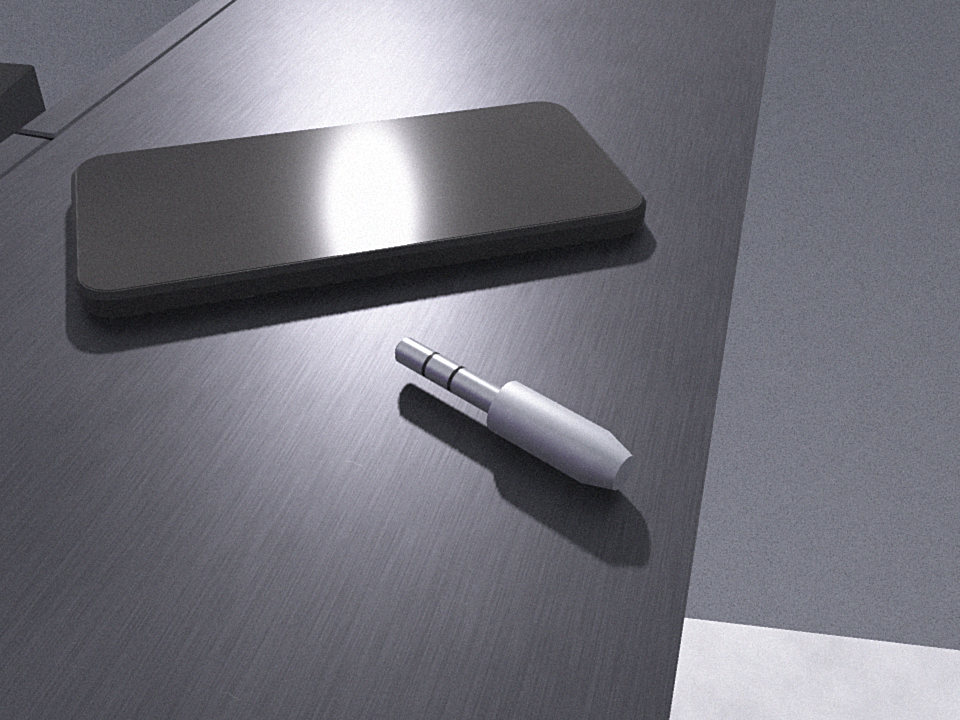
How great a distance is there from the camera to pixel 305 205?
0.892 ft

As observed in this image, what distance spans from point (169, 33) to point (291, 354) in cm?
20.5

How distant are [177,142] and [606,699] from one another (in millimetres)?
226

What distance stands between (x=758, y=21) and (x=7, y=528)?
13.35 inches

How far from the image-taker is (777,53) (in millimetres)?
3864

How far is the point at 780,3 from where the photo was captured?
428.0 centimetres

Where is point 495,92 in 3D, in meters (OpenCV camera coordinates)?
(0.005, -0.093, 0.348)

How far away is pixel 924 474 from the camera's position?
213.7 cm

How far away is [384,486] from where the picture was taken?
204 mm

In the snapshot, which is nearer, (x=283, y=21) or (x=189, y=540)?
(x=189, y=540)

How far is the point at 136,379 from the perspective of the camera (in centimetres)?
22.8

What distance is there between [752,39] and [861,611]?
169.6 centimetres

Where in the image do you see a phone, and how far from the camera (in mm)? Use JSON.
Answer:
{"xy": [338, 205], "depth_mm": 272}

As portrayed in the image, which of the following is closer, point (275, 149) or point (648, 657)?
point (648, 657)

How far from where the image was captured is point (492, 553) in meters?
0.191

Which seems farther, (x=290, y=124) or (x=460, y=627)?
(x=290, y=124)

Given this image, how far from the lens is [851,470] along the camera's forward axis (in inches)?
84.30

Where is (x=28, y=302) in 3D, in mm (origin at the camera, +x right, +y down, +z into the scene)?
(-112, -14, 249)
